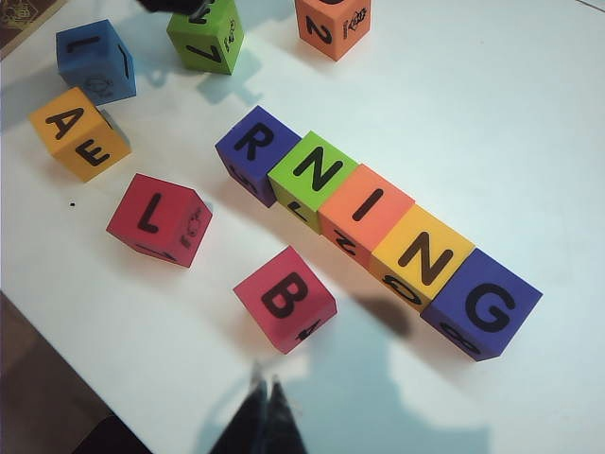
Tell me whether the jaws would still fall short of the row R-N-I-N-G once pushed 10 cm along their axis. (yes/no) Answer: Yes
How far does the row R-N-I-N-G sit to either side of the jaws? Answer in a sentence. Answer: That's 5.5 cm to the right.
